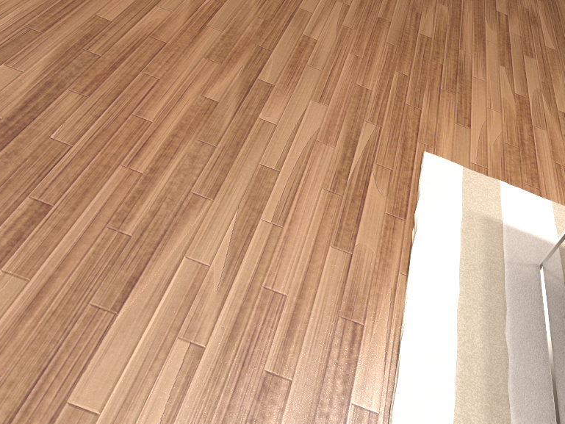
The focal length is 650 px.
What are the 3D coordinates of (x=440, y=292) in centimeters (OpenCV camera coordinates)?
(54, 28, 223)

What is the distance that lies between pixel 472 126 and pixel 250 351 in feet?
6.02

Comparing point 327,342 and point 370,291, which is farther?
point 370,291

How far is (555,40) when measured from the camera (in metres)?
4.33

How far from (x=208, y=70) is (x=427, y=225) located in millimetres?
1163

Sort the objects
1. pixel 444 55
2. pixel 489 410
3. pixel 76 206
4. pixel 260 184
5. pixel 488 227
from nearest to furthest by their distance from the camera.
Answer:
pixel 489 410
pixel 76 206
pixel 260 184
pixel 488 227
pixel 444 55

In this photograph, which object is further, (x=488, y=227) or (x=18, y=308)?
(x=488, y=227)

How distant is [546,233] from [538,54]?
6.08ft

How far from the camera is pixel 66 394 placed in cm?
162

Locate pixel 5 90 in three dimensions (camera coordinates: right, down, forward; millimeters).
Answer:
(-995, -439, 2366)

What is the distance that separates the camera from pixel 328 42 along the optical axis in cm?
334

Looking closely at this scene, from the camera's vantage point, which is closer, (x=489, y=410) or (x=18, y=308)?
(x=18, y=308)

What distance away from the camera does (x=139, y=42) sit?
2842 mm

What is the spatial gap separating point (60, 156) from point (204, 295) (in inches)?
28.1

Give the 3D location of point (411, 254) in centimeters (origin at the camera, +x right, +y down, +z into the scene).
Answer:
(46, 15, 233)

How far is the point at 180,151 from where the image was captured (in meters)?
2.39

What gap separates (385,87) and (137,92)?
1240 mm

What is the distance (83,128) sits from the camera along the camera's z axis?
91.8 inches

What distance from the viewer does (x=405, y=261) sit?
231cm

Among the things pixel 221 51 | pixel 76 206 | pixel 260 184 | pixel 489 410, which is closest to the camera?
pixel 489 410

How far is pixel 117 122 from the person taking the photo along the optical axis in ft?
7.91

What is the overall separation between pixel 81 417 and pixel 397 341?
948 millimetres

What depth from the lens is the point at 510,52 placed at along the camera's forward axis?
395 cm
